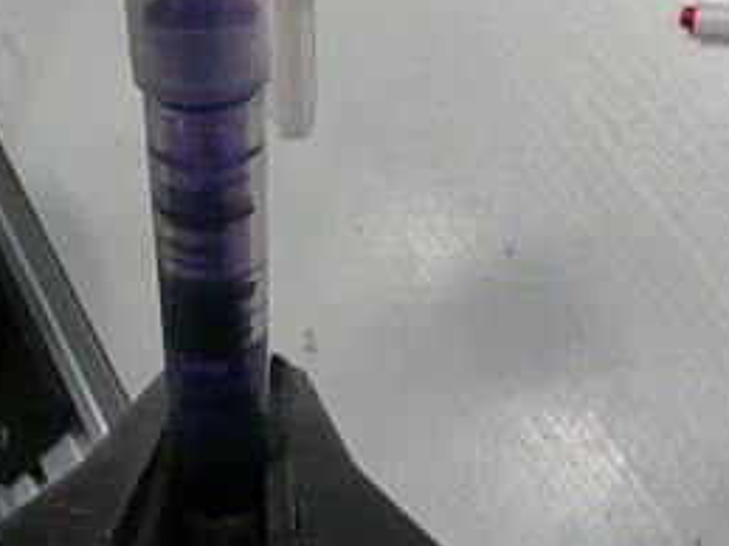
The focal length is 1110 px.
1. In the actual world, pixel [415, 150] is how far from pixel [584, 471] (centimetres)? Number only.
12.7
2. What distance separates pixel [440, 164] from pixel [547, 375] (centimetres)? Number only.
8.4
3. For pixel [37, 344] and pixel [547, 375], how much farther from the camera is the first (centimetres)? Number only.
10.4
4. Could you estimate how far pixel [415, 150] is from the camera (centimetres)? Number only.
40.3
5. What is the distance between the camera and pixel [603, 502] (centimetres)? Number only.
35.3
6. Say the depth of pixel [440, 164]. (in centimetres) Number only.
39.7
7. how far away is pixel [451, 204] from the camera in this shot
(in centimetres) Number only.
39.3
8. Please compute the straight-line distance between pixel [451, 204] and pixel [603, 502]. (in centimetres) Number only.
11.3
